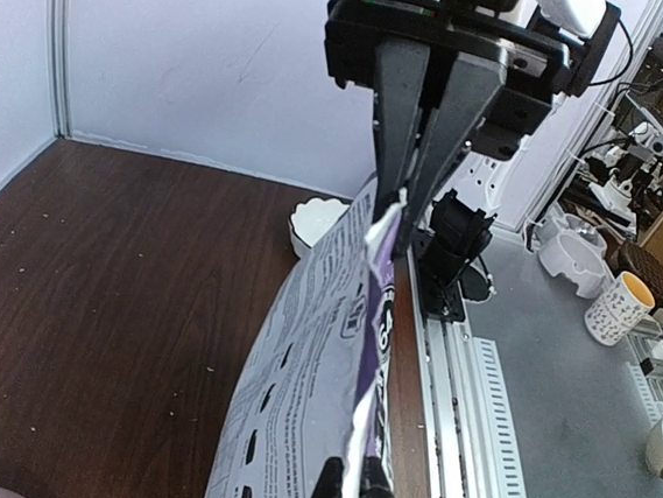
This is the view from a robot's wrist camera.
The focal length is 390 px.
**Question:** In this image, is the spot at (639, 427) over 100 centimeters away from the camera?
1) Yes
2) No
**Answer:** 2

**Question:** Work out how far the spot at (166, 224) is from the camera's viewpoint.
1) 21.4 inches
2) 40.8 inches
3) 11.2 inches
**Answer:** 1

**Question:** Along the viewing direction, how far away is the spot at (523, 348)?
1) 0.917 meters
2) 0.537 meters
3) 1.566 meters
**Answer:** 2

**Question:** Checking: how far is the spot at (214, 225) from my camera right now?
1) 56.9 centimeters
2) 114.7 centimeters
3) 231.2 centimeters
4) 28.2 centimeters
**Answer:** 1

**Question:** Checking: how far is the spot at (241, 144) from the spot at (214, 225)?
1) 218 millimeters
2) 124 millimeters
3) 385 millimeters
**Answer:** 1

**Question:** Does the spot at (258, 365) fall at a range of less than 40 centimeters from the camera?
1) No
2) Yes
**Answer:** 2

